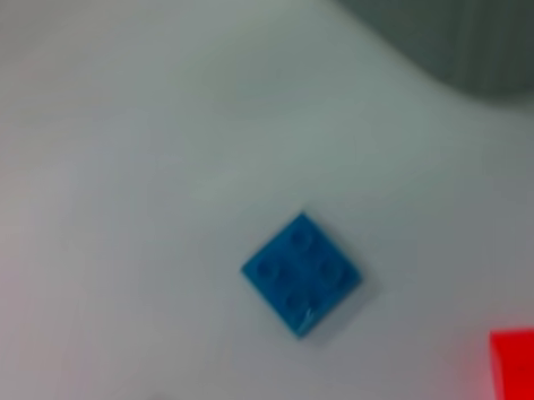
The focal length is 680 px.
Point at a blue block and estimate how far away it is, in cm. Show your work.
Pixel: (300, 271)
Endpoints: (270, 241), (332, 308)
Apparent size = √((332 − 270)² + (308 − 241)²) = 91 px
Actual size ≈ 3.3 cm
Distance from the camera = focal length × actual size ÷ apparent size = 680 × 3.3 ÷ 91 = 24.7 cm
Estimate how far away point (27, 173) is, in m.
0.289
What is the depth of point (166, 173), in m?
0.281
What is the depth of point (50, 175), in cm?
28.7
